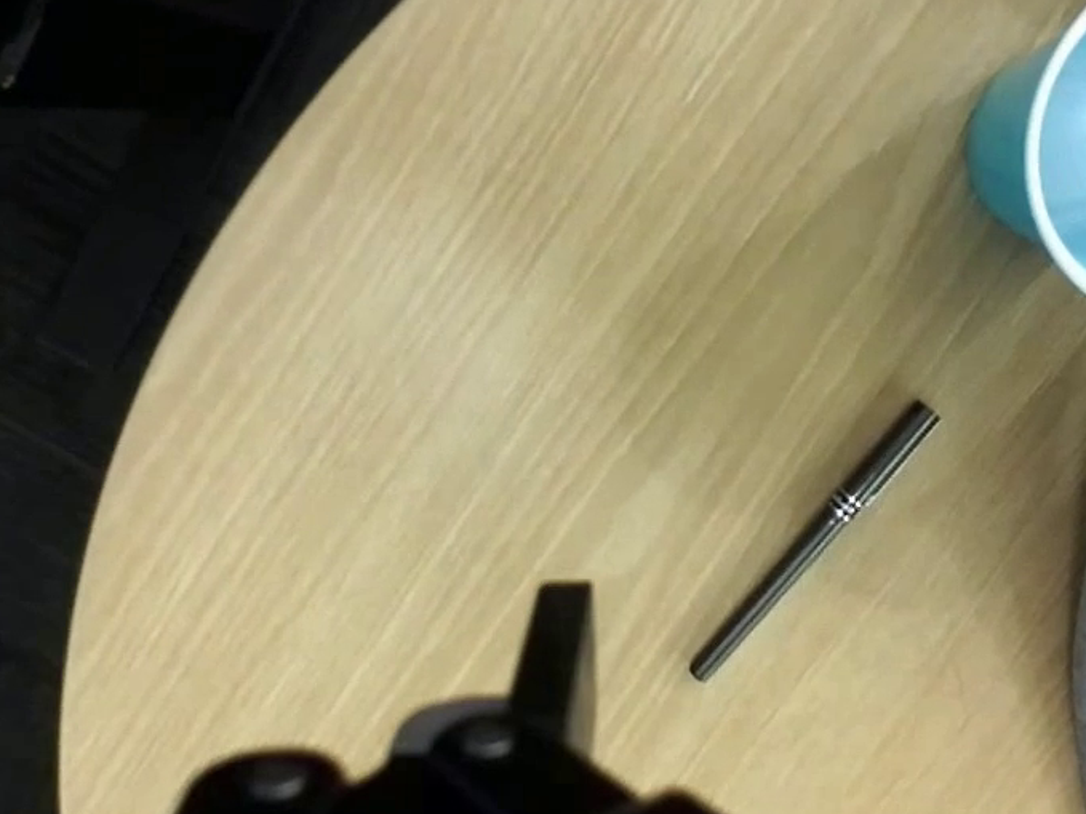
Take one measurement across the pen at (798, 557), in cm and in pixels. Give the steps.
Actual size ≈ 13.5 cm
Opposite edges: (695, 677), (929, 408)
Apparent size = √((929 − 695)² + (677 − 408)²) = 357 px
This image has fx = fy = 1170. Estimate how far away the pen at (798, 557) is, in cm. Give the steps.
Distance = focal length × actual size / apparent size = 1170 × 13.5 / 357 = 44.2 cm
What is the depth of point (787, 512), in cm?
44.4
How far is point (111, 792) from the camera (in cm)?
45.6
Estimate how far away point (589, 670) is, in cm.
14.1
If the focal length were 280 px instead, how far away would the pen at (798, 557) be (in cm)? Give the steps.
Distance = focal length × actual size / apparent size = 280 × 13.5 / 357 = 10.6 cm
